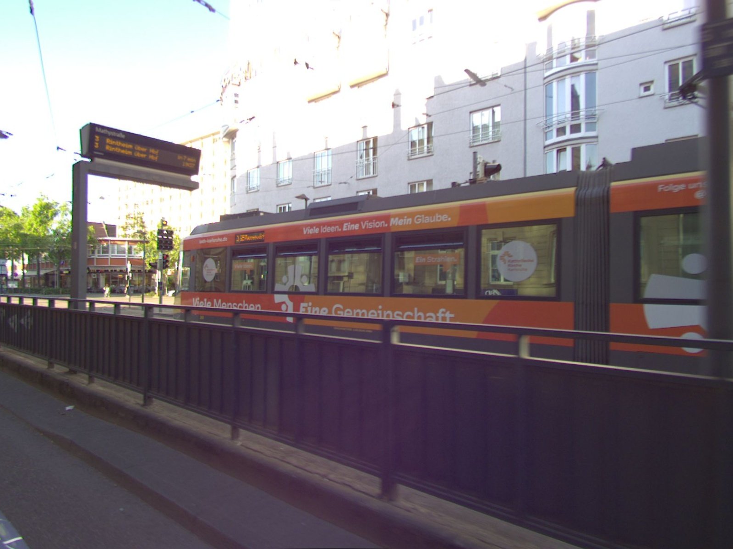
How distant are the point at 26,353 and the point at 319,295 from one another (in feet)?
18.0

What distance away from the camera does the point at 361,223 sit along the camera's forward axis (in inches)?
379

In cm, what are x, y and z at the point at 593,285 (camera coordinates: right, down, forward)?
(334, 15, 700)

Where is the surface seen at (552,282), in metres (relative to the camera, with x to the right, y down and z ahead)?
(2.93, 0.12, 7.43)

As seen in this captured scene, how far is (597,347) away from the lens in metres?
6.96

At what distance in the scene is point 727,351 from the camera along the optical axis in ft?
19.7

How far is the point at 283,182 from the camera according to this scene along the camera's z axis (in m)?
29.1

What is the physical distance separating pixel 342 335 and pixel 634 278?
5.41m

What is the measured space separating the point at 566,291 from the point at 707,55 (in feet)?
18.9

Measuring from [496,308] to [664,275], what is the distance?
92.4 inches

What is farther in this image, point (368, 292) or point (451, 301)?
point (368, 292)

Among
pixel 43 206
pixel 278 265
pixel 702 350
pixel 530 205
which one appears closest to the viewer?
pixel 702 350

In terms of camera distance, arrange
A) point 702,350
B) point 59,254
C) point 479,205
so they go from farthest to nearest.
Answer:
point 59,254
point 479,205
point 702,350

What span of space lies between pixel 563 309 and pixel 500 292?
1.03 meters

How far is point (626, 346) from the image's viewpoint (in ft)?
21.8

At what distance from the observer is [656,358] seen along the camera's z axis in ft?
21.1

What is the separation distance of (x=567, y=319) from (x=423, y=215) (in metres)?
3.08

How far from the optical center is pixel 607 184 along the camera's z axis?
23.3 feet

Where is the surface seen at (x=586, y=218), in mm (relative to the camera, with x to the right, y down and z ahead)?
(3299, -818, 7099)

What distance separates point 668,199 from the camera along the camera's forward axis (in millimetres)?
6414

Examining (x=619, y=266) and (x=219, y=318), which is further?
(x=219, y=318)

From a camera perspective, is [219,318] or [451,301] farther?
[219,318]

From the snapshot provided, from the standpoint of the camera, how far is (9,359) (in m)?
6.69
